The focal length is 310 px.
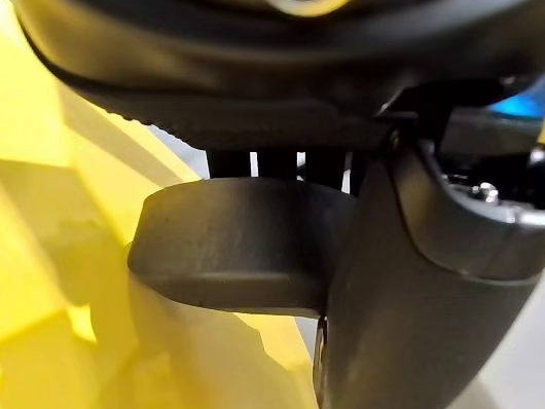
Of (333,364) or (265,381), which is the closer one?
(333,364)

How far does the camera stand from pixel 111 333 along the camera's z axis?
0.324ft

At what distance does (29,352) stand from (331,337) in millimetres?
72

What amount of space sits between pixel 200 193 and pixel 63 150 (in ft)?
0.24

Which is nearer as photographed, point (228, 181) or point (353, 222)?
point (353, 222)

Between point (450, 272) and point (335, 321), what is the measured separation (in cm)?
3.3

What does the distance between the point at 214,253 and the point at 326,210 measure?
0.116ft

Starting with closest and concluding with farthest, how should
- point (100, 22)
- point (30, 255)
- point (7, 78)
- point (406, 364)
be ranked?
point (100, 22) → point (406, 364) → point (30, 255) → point (7, 78)

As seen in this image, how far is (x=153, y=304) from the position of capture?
0.396ft

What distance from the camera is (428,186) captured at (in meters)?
0.05

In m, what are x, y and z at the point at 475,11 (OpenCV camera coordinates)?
(0.026, -0.025, 0.039)

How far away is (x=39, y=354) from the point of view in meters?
0.08

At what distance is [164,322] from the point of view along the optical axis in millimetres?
120

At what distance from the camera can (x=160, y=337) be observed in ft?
0.38

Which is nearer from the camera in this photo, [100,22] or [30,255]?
[100,22]

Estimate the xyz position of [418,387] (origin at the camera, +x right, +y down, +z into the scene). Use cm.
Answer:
(3.4, 4.4, 7.0)

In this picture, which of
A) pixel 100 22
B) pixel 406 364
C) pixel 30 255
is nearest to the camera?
pixel 100 22

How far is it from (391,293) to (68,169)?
0.13 meters

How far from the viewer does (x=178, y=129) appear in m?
0.07

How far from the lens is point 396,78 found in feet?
0.15

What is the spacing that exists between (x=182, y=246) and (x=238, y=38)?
2.60 inches

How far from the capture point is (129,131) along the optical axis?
0.21 metres

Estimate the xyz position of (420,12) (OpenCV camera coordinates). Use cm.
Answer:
(1.9, -2.5, 4.0)
